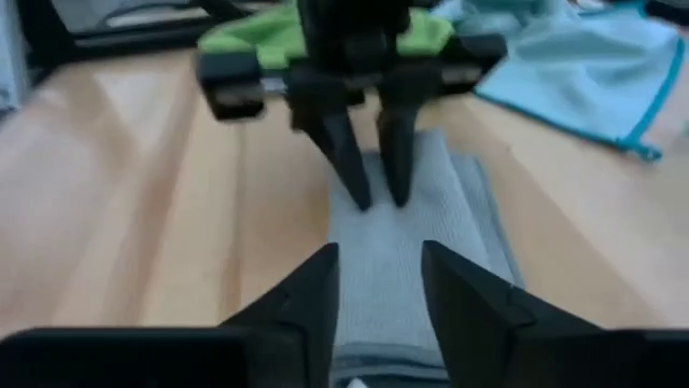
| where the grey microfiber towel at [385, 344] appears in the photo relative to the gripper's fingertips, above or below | below |
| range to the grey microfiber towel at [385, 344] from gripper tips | 1.9 inches |
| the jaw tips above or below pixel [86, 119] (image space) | below |
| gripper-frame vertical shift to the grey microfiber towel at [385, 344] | 1.9 inches down |
